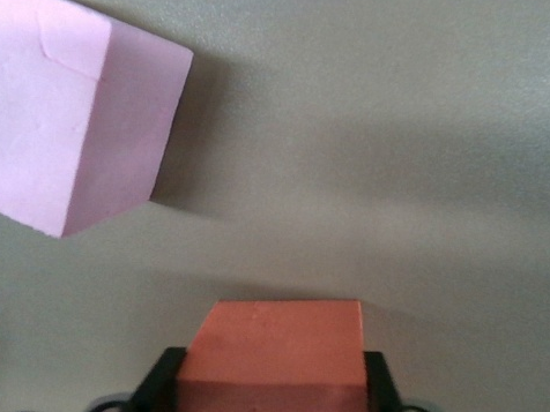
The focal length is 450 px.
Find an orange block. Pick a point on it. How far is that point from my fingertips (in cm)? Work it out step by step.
Where the fingertips would meet: at (273, 385), depth ~ 16.4 cm
Orange block: at (273, 379), depth ~ 13.5 cm
Forward = object depth - fingertip depth = 13.5 - 16.4 = -2.9 cm
Right of the fingertips ~ 0.2 cm
Down from the fingertips ~ -1.3 cm
Total distance = sqrt(forward**2 + right**2 + down**2) = sqrt((-2.9)**2 + 0.2**2 + (-1.3)**2) = 3.2 cm
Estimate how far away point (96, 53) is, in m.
0.12
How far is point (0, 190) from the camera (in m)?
0.13
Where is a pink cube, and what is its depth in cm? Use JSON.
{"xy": [52, 95], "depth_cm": 12.0}
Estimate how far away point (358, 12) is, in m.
0.16
